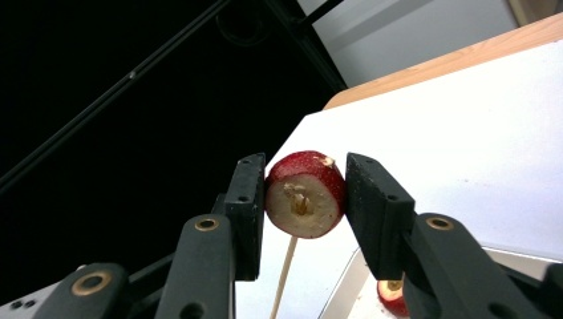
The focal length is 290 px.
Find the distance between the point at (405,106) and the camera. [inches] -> 14.6 in.
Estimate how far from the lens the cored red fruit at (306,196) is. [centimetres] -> I'd say 8.8 cm.
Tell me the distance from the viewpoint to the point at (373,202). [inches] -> It's roughly 3.1 in from the lens.
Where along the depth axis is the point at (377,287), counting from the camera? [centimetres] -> I'd say 19.3 cm.
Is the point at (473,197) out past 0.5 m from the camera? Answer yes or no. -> no
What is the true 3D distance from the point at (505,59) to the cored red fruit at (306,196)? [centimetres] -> 33.7 cm or so.
